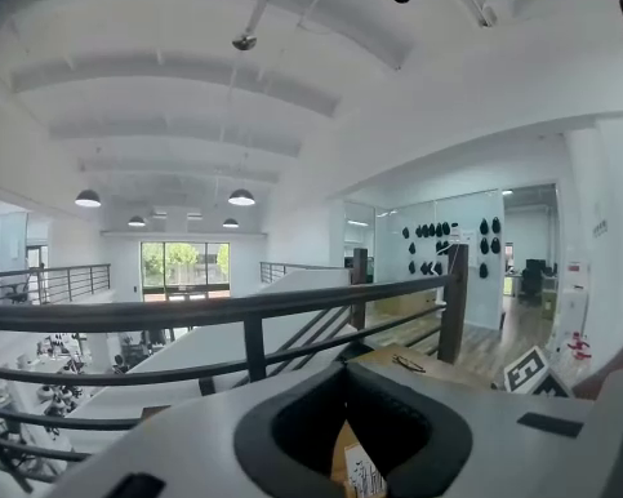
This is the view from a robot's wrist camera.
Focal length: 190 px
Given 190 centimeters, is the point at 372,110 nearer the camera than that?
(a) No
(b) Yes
(a) No
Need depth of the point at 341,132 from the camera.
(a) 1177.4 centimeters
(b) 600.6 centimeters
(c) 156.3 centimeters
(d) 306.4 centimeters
(d) 306.4 centimeters
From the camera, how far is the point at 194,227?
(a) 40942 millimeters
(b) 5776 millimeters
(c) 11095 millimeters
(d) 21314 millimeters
(b) 5776 millimeters
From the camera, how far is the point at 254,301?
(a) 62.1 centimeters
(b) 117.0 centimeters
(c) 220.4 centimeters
(a) 62.1 centimeters
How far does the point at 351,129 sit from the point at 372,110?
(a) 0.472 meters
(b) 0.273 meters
(a) 0.472 meters
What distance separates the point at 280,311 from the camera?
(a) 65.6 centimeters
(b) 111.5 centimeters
(a) 65.6 centimeters
